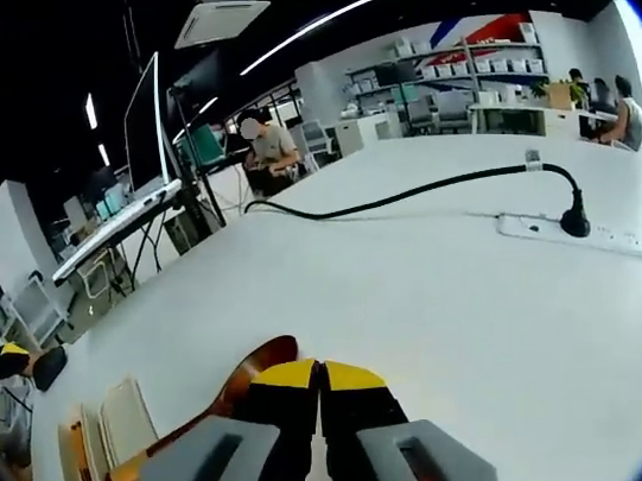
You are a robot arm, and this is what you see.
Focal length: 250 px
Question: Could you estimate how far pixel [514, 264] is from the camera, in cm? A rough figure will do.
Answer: The camera is 15 cm from pixel [514, 264].

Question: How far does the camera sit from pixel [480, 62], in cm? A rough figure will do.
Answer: Its depth is about 276 cm.

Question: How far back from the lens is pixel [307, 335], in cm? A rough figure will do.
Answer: Roughly 17 cm from the viewpoint.

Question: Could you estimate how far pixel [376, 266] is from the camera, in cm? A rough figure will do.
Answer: It's 21 cm away.

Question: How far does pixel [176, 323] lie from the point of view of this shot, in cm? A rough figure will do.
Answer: Close to 22 cm.

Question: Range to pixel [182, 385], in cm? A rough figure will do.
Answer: 15 cm from the camera.

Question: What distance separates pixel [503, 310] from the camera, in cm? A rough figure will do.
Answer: Its depth is about 13 cm.

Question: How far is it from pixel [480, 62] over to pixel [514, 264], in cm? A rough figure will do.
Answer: Somewhere around 474 cm.

